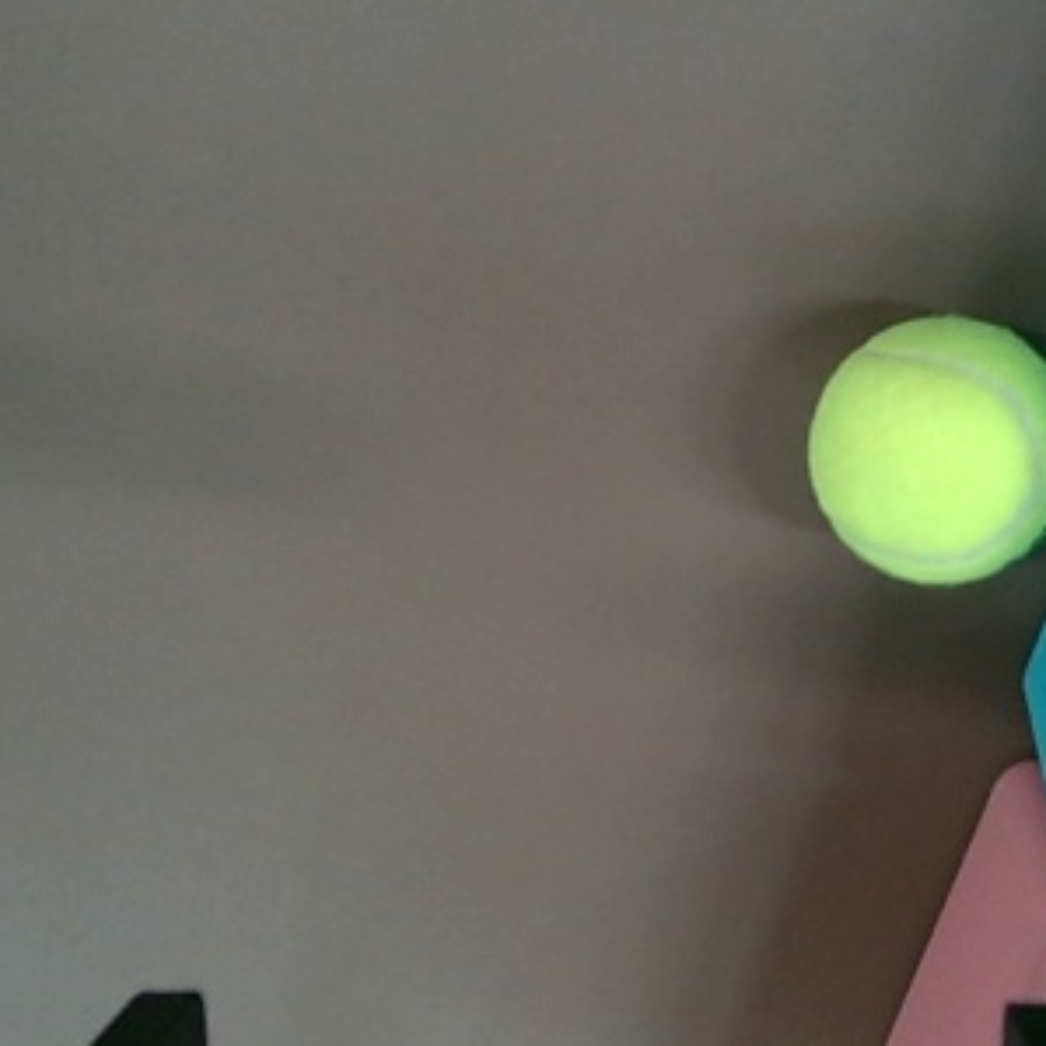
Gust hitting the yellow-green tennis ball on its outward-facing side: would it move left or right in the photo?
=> Left
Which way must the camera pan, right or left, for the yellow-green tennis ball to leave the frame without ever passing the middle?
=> Left
